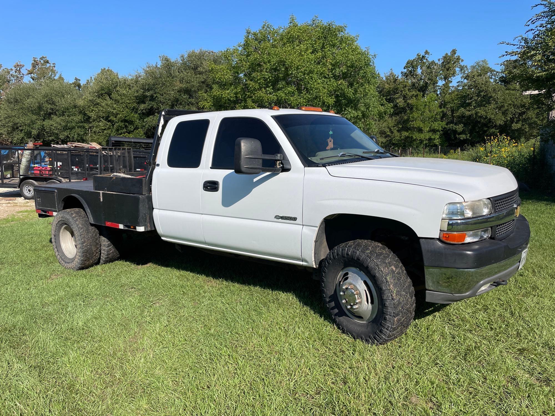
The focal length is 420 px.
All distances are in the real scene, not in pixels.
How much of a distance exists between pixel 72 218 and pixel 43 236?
3149 mm

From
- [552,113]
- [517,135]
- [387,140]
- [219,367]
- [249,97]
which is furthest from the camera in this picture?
[387,140]

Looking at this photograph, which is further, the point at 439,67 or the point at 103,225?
the point at 439,67

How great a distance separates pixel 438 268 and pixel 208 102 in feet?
87.2

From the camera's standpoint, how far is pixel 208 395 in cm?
291

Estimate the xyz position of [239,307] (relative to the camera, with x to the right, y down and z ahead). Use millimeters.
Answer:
(-396, 1029, 4336)

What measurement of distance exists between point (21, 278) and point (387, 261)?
4.84 meters

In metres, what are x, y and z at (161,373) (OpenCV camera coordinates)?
(-0.89, 1.26, 3.19)

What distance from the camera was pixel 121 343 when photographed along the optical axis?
144 inches

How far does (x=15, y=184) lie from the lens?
16.7 m

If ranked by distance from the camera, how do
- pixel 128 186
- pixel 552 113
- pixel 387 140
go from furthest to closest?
pixel 387 140 > pixel 552 113 > pixel 128 186

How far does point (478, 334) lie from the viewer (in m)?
3.60

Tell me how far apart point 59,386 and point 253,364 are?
1.44 metres

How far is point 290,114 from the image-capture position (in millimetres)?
4469

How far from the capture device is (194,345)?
359 cm

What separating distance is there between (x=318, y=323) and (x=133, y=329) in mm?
1739

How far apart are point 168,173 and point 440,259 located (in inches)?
127

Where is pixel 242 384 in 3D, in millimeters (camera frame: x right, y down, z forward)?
(-252, 1274, 3021)

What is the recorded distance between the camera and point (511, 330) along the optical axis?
3613 millimetres

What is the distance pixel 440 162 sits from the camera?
3965 millimetres

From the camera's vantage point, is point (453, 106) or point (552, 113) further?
point (453, 106)

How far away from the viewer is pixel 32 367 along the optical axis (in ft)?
11.0

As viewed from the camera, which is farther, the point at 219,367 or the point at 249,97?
the point at 249,97
